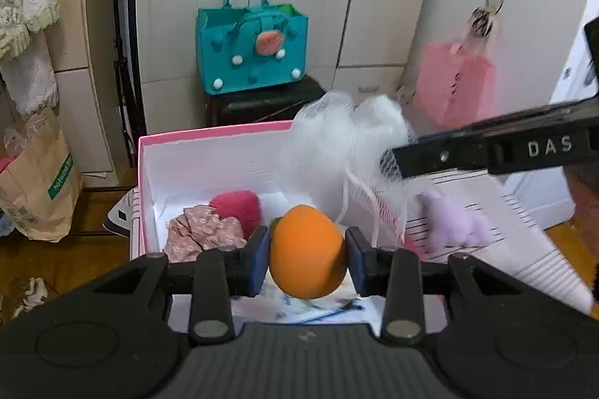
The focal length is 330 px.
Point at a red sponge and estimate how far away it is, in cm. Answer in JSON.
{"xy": [237, 207], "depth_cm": 34.7}
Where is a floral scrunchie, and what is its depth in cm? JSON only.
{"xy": [205, 234], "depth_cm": 30.1}
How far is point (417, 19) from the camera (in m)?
1.200
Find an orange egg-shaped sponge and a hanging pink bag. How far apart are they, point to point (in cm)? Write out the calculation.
Orange egg-shaped sponge: pixel (306, 256), depth ≈ 13.5 cm
Hanging pink bag: pixel (456, 89), depth ≈ 100.7 cm
Difference in the image plane ≈ 57.5 cm
Depth difference = 100.7 - 13.5 = 87.2 cm
Straight-line distance = sqrt(difference in the image plane^2 + depth difference^2) = sqrt(57.5^2 + 87.2^2) = 104.5 cm
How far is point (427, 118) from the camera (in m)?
1.213
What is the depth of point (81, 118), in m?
0.984
